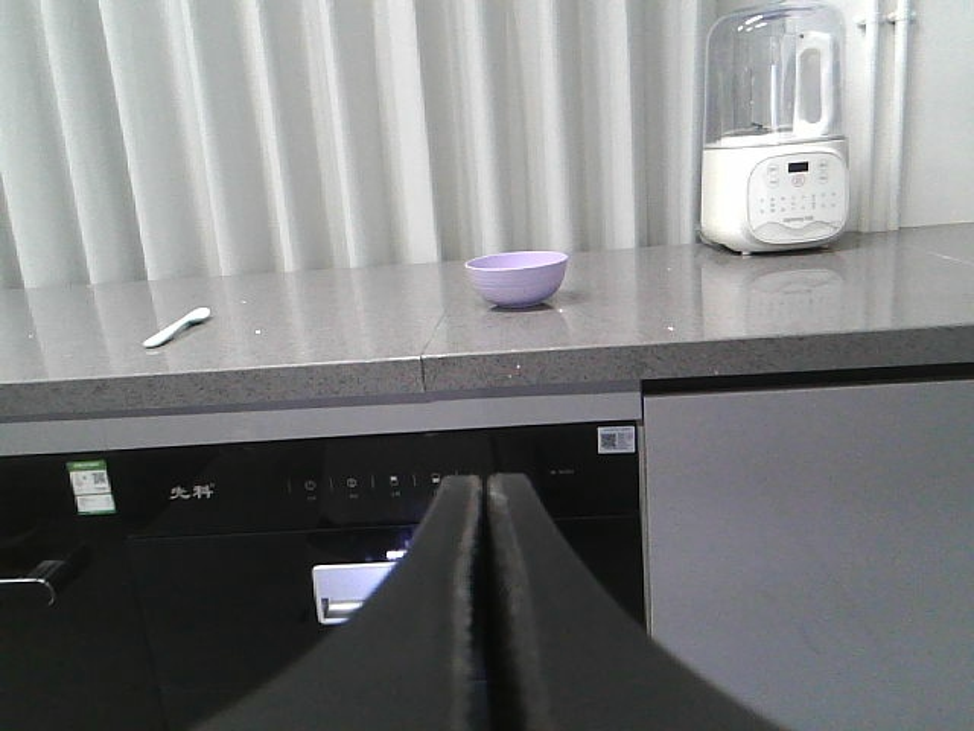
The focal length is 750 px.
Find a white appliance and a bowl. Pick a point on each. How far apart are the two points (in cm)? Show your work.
White appliance: at (776, 148), depth ≈ 111.4 cm
Bowl: at (515, 277), depth ≈ 91.0 cm
Offset across the image ≈ 44.2 cm
Depth offset = 111.4 − 91.0 = 20.4 cm
Total distance = √(offset across the image² + depth offset²) = √(44.2² + 20.4²) = 48.7 cm
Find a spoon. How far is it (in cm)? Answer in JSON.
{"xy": [201, 312], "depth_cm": 103.3}
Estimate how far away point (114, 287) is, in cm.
138.3
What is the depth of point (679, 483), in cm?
80.8
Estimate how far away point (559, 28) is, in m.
1.28
